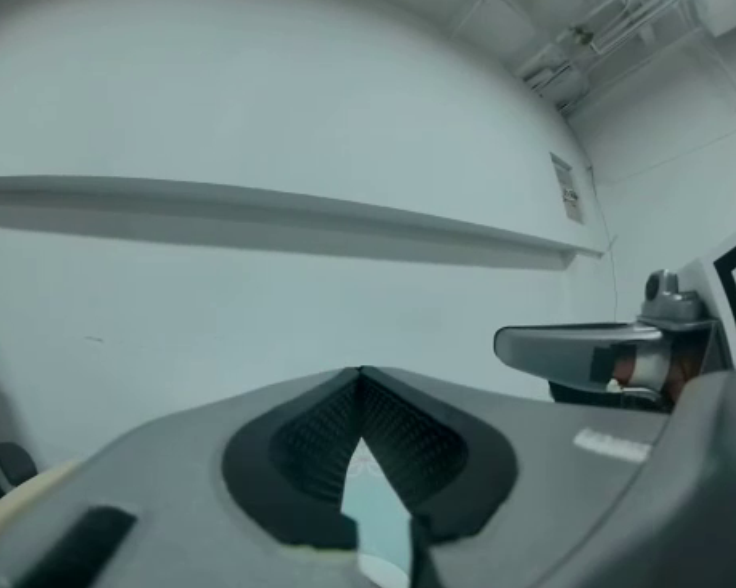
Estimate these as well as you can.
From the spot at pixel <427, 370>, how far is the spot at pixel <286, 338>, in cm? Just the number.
59.1
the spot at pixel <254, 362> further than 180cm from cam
No
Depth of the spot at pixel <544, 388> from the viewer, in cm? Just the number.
140.5
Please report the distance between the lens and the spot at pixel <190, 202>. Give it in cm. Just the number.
66.0
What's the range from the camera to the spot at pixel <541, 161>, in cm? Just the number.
134.4
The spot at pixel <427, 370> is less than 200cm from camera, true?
Yes
